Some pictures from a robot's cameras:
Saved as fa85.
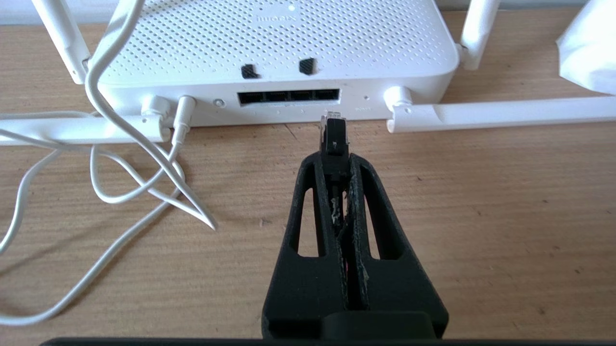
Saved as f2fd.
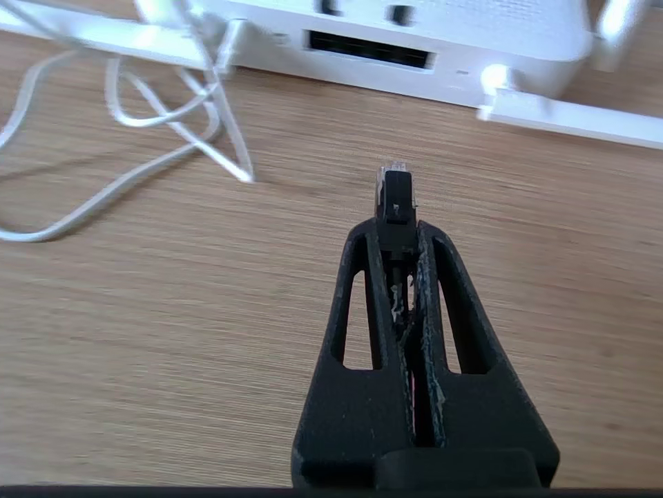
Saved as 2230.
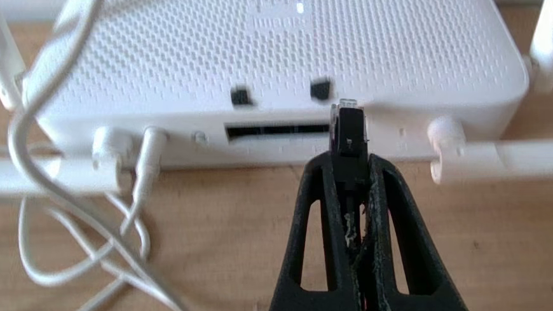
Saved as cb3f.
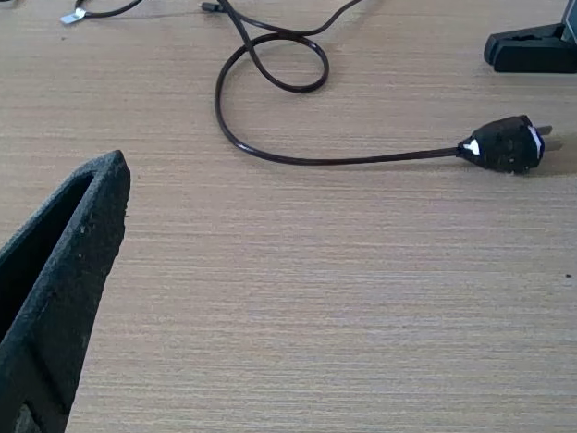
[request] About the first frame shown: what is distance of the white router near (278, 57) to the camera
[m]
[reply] 0.160 m
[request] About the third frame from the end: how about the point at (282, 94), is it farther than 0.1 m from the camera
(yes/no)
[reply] Yes
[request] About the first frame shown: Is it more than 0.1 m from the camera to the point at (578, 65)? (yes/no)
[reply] Yes
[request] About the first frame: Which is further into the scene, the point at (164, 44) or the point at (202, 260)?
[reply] The point at (164, 44)
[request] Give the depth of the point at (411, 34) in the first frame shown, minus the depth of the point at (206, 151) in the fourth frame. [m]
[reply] -0.172 m
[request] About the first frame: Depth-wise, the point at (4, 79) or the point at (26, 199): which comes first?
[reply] The point at (26, 199)
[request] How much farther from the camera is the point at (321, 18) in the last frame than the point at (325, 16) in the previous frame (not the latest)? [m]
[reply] 0.250 m
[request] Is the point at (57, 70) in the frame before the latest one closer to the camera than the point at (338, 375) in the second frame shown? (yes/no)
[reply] No
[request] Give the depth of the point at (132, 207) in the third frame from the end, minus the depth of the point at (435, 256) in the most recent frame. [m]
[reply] -0.119 m
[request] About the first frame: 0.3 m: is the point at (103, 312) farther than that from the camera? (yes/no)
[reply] No
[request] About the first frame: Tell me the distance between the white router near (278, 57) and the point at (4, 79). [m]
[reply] 0.189 m
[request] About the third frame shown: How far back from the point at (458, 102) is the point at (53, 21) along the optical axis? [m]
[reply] 0.107 m
